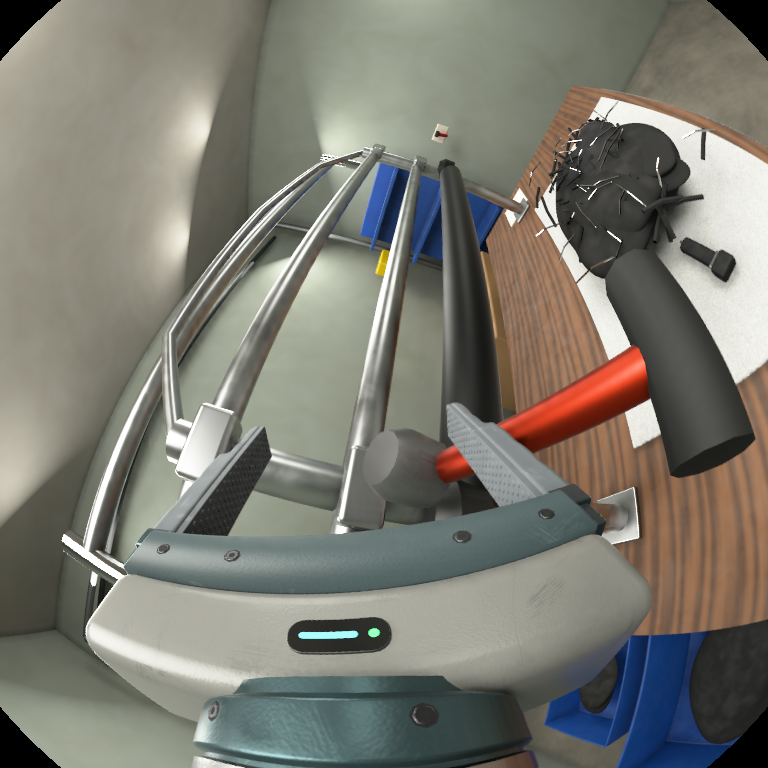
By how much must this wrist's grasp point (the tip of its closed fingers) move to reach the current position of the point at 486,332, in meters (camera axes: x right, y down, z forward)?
(0.179, -0.114, 0.244)

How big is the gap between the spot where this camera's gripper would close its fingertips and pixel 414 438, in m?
0.044

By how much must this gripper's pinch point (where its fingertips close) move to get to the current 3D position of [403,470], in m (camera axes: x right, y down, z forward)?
(0.032, 0.027, -0.001)

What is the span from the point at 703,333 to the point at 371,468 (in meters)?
0.221

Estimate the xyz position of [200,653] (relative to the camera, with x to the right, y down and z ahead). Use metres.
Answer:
(-0.034, 0.050, 0.032)

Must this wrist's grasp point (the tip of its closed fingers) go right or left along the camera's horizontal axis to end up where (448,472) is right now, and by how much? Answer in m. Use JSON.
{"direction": "right", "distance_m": 0.064}

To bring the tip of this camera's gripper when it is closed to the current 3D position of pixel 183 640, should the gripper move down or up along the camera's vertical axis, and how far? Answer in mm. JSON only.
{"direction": "down", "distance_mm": 17}

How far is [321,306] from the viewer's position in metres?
2.115

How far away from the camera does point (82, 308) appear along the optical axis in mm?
889

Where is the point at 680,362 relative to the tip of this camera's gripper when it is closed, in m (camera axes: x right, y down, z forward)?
(0.126, -0.041, -0.133)

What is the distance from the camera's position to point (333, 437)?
5.382 ft

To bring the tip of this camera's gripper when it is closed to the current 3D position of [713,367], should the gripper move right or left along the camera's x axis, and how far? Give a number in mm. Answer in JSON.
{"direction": "right", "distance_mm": 134}

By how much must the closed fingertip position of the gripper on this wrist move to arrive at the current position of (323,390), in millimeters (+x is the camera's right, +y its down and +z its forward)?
(-341, 5, 1569)

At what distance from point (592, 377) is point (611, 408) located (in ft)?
0.057

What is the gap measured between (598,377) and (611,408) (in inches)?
0.61

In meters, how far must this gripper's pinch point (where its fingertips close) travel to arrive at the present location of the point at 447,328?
0.326

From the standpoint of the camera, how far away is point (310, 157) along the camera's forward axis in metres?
1.929

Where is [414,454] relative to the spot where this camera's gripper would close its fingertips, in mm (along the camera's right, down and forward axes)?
(40, 16, 3)

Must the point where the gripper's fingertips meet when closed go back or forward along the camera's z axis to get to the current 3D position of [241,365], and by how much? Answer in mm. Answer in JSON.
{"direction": "forward", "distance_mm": 154}

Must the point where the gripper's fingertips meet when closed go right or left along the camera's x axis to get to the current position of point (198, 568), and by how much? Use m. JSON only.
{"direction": "left", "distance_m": 0.028}
